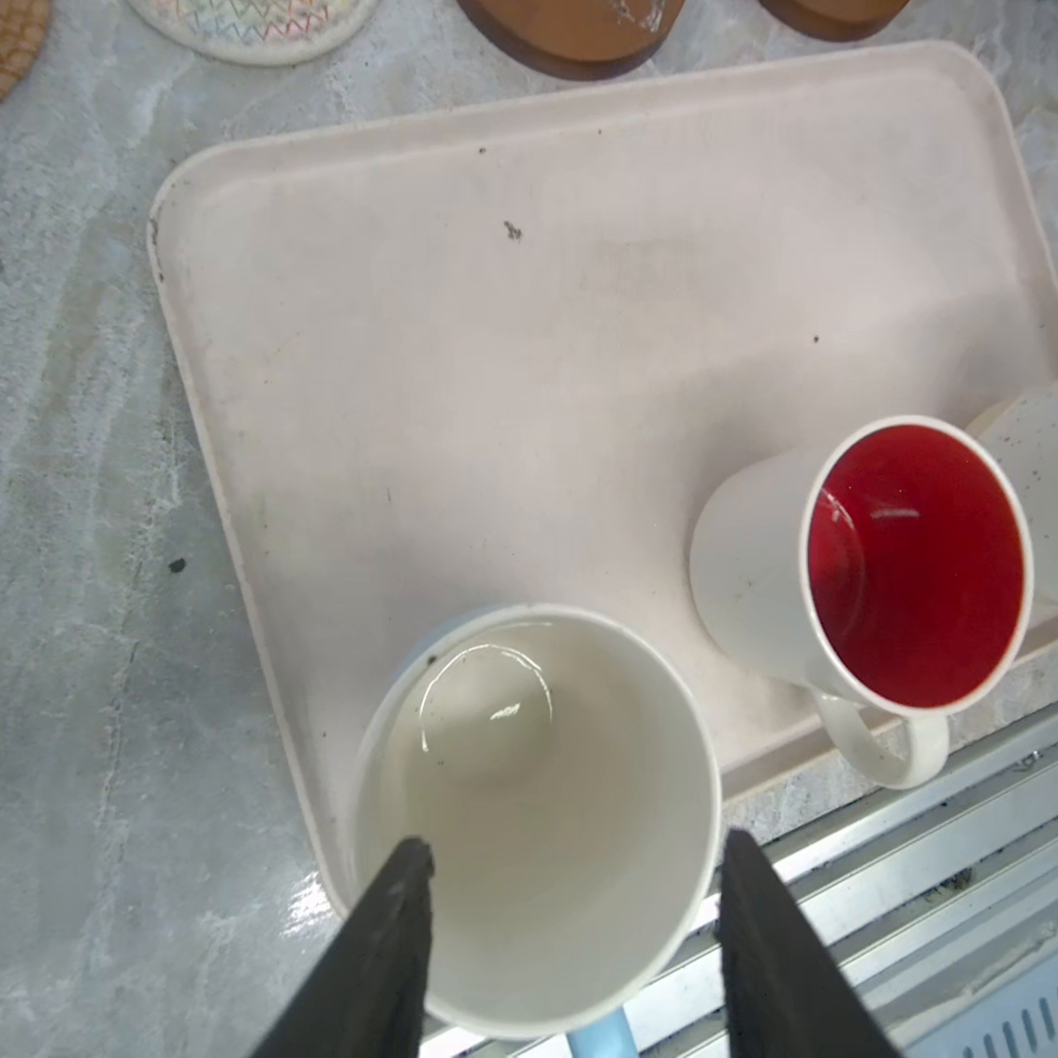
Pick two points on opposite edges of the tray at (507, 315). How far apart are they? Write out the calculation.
Actual size ≈ 27.2 cm
Edges: (553, 95), (747, 791)
Apparent size = sqrt((747 - 553)^2 + (791 - 95)^2) = 723 px
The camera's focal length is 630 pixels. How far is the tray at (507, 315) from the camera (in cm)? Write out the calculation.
Depth = focal length * actual size / apparent size = 630 * 27.2 / 723 = 23.7 cm
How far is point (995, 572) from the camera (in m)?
0.207
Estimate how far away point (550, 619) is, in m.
0.145
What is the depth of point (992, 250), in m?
0.310
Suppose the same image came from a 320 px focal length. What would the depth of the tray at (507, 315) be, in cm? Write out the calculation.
Depth = focal length * actual size / apparent size = 320 * 27.2 / 723 = 12.0 cm
